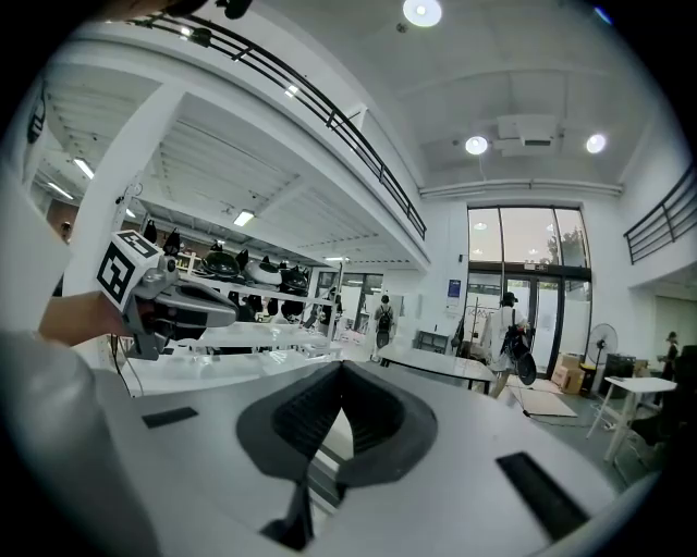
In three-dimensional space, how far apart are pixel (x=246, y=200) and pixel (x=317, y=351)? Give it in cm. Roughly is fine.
That's roughly 266cm.

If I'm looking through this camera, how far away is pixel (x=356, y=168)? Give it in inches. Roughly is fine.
65in.

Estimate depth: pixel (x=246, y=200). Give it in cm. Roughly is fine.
Looks like 235cm.

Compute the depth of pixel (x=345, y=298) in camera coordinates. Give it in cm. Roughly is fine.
I'd estimate 601cm.

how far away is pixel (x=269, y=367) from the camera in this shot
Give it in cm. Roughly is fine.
About 147cm.

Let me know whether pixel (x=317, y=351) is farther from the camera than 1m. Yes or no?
Yes

